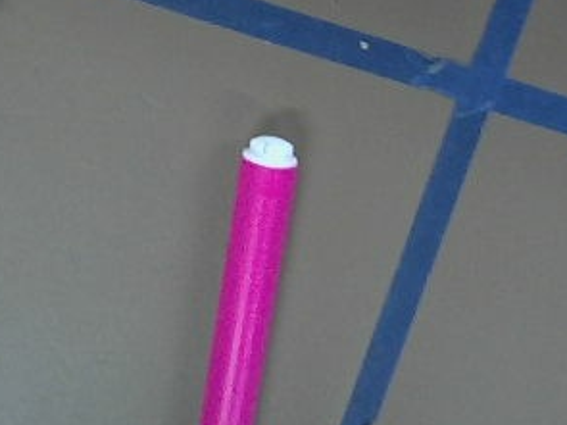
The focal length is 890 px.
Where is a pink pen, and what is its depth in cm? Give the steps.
Location: (268, 168)
Edge pixels: (211, 358), (262, 366)
Apparent size = √((262 - 211)² + (366 - 358)²) = 52 px
Actual size ≈ 1.5 cm
Distance from the camera = focal length · actual size / apparent size = 890 · 1.5 / 52 = 25.7 cm
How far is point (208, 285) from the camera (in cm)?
25.6
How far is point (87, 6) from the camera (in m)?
0.240
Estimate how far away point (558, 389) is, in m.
0.263
